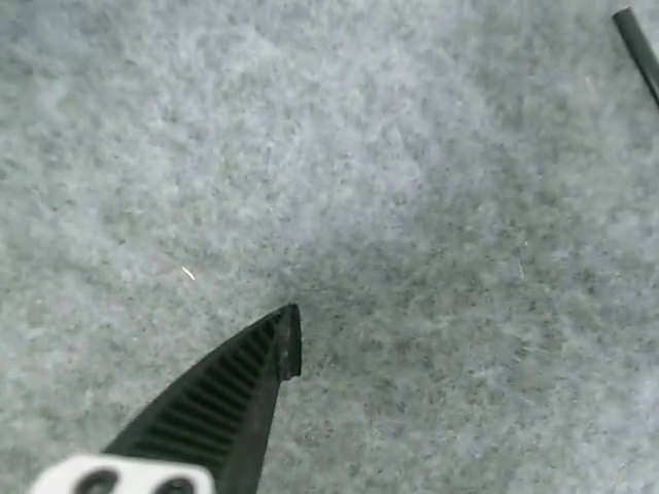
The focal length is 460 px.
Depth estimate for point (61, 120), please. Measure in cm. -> 11.3
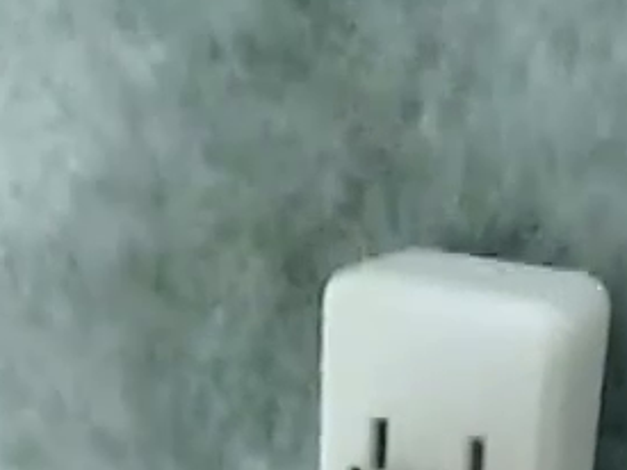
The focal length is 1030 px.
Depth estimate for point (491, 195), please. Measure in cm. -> 13.2
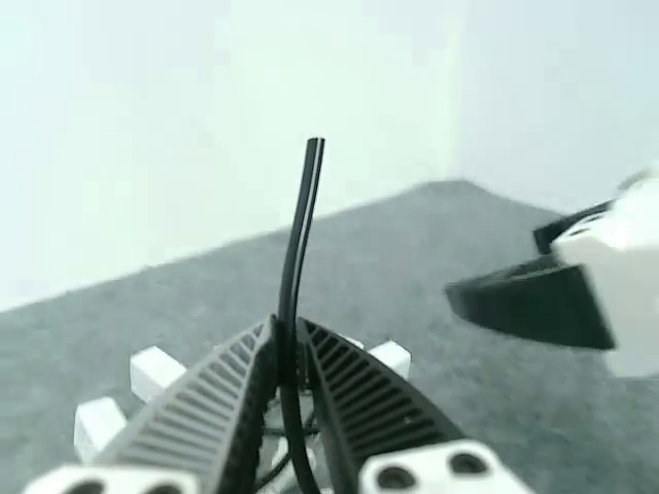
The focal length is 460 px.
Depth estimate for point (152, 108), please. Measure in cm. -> 44.5
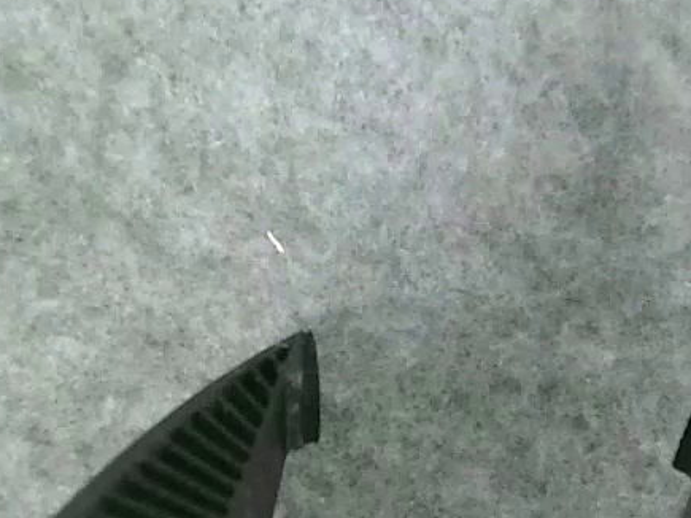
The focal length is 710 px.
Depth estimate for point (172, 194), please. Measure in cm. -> 13.1
